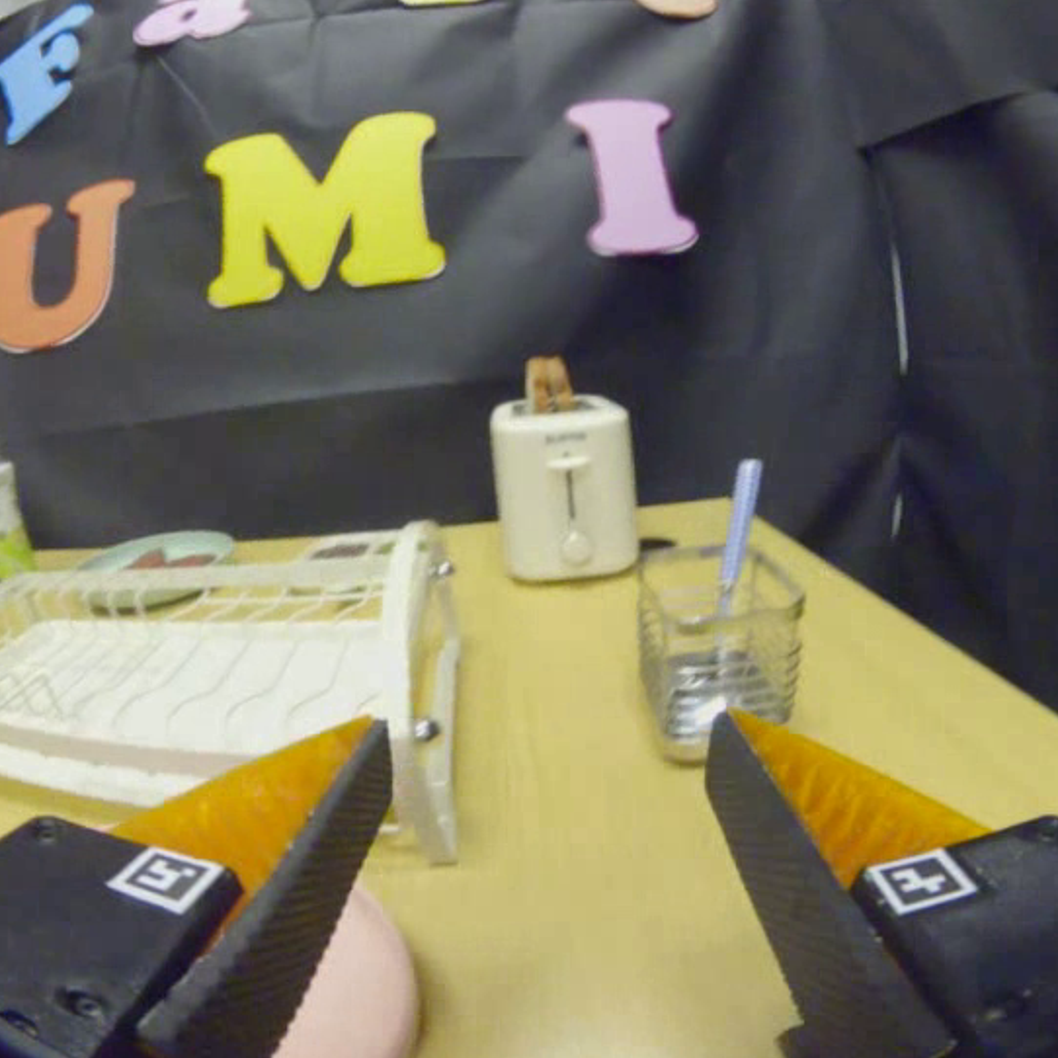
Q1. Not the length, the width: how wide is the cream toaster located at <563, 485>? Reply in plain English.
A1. The cream toaster located at <563, 485> measures 0.117 m across.

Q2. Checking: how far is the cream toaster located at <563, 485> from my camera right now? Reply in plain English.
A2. The range from the camera to the cream toaster located at <563, 485> is 0.537 m.

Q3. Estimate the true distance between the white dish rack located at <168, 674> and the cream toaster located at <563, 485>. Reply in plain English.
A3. Measured in 3D, the distance from the white dish rack located at <168, 674> to the cream toaster located at <563, 485> is 0.361 m.

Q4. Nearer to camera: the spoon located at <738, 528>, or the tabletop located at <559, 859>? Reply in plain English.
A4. Between the spoon located at <738, 528> and the tabletop located at <559, 859>, the one that comes first in depth is the tabletop.

